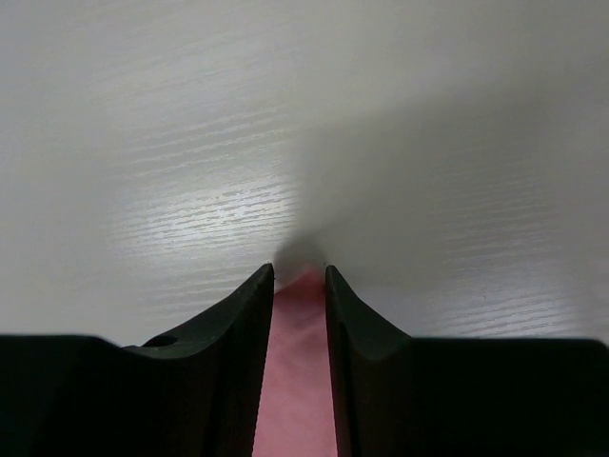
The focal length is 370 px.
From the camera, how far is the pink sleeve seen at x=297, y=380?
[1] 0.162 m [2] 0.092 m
[1] 0.162 m
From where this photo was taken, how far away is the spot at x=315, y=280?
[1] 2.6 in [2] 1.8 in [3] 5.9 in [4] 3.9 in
[3] 5.9 in
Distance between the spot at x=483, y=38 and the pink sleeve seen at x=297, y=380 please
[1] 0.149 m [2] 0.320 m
[1] 0.149 m
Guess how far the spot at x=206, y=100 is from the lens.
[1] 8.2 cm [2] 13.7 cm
[2] 13.7 cm
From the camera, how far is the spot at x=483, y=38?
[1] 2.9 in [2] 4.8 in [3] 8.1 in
[2] 4.8 in
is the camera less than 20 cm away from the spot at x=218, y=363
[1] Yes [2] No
[1] Yes
